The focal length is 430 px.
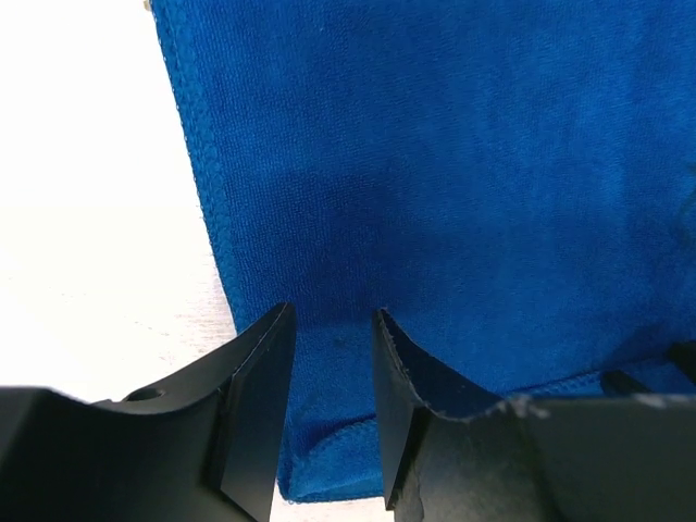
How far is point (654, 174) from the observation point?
0.154 metres

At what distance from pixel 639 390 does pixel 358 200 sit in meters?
0.150

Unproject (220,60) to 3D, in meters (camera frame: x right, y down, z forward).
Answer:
(-0.036, -0.059, 0.121)

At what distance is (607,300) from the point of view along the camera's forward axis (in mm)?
175

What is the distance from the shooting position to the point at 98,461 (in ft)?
0.134

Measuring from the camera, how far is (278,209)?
0.464 feet

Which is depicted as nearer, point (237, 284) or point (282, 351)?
point (282, 351)

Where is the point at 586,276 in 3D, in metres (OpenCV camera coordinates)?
(0.096, 0.004, 0.169)

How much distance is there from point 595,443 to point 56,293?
0.176 meters

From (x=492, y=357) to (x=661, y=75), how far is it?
0.116 meters

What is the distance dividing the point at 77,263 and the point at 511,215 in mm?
156

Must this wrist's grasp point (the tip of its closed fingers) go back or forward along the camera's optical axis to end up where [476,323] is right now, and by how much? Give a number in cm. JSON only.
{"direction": "forward", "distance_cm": 2.1}

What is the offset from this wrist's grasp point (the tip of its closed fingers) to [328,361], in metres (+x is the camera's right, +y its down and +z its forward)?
(-0.002, 0.021, 0.020)

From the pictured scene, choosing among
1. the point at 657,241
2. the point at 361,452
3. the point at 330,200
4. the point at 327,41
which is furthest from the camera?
the point at 361,452

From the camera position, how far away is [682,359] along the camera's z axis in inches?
7.30

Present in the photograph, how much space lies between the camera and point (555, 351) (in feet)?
0.599

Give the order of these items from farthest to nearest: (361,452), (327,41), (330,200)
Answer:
(361,452), (330,200), (327,41)

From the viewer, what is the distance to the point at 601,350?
18.6cm

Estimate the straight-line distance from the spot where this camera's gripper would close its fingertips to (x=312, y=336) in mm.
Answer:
19

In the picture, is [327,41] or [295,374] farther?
[295,374]

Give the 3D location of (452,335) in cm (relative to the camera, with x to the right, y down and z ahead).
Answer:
(4.3, 2.8, 17.1)

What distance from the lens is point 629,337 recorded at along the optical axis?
18.4cm

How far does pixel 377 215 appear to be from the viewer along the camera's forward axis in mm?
147

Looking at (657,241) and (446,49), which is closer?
(446,49)

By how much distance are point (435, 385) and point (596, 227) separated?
0.387 feet

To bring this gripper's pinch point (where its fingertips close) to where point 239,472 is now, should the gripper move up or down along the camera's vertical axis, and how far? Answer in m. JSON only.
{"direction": "down", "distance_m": 0.021}

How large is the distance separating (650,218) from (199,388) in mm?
171
